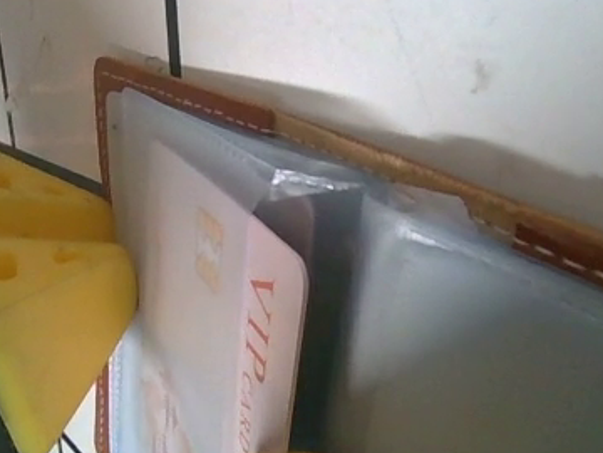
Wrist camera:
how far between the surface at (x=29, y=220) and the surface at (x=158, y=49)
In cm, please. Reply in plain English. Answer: The actual distance between the surface at (x=29, y=220) and the surface at (x=158, y=49) is close to 4.5 cm.
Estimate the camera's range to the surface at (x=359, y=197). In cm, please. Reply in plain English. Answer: Seen from the camera, the surface at (x=359, y=197) lies at a depth of 7.8 cm.
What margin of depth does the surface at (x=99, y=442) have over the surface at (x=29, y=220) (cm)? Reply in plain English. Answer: Seen from the camera, the surface at (x=99, y=442) lies further off than the surface at (x=29, y=220) by about 4.3 cm.
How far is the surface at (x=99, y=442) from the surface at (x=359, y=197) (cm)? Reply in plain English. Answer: The distance from the surface at (x=99, y=442) to the surface at (x=359, y=197) is 13.3 cm.
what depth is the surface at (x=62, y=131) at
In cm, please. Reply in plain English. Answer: The camera sees the surface at (x=62, y=131) at a depth of 16.7 cm.
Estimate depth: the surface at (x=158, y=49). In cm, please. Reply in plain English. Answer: From where the picture was taken, the surface at (x=158, y=49) is about 12.2 cm away.
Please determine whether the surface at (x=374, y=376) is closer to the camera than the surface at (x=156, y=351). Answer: Yes.
